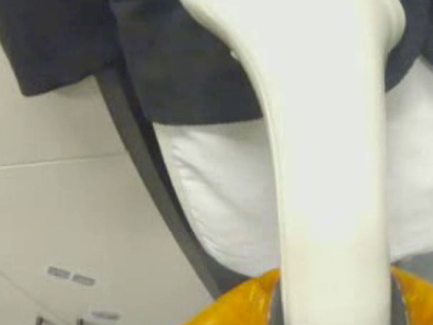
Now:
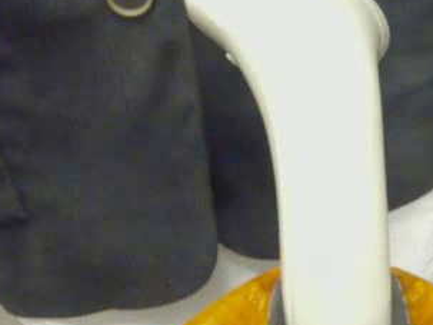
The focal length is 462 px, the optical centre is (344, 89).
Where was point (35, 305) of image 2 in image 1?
[185, 103]
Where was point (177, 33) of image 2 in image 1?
out of view
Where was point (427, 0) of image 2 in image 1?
out of view
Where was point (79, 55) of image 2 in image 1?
out of view
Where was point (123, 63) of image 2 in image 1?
out of view
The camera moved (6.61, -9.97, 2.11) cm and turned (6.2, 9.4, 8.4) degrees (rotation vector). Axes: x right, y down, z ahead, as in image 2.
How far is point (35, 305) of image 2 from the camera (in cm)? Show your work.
Same point in image 1: (185, 103)
Lens distortion: too large to triangulate
Depth ≈ 19.7 cm
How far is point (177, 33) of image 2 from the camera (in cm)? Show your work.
Same point in image 1: out of view, so can't triangulate
Depth ≈ 20.3 cm
